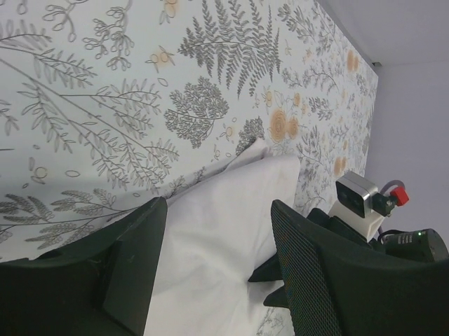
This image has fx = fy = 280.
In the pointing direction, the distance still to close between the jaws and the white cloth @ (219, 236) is 3 cm.
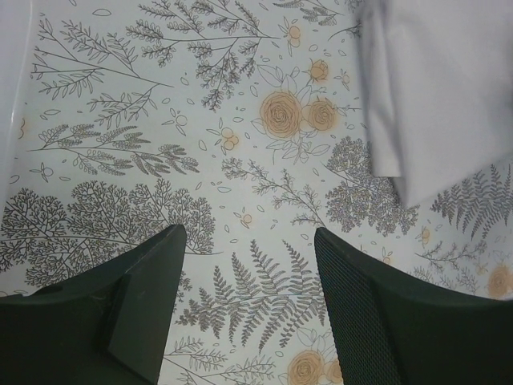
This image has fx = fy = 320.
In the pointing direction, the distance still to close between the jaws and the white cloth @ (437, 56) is 24 cm.
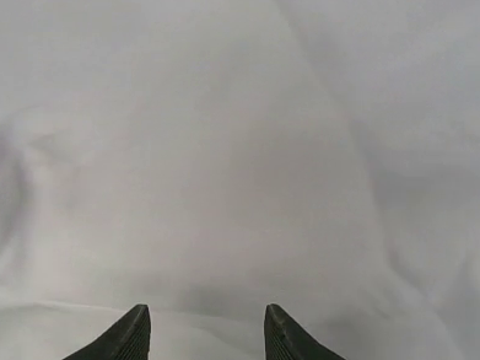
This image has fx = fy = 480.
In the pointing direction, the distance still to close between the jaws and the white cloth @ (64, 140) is 9 cm.
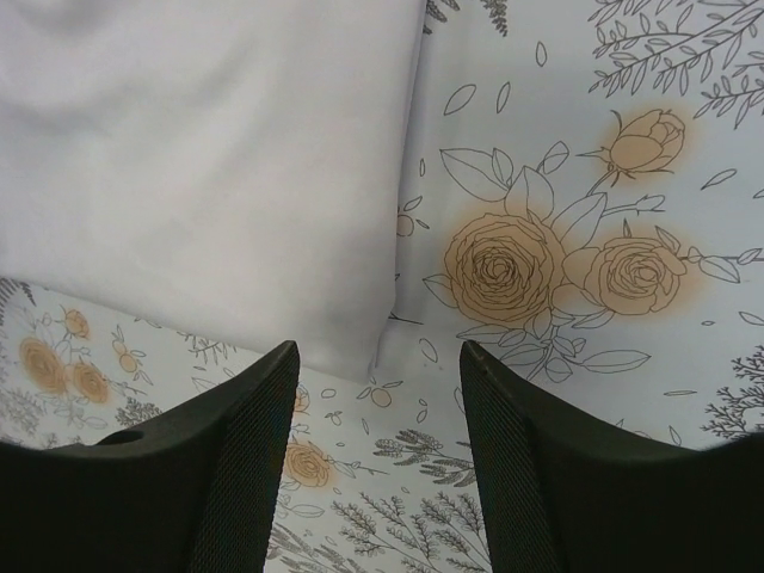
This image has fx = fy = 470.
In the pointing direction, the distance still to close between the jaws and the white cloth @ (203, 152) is 7 cm.
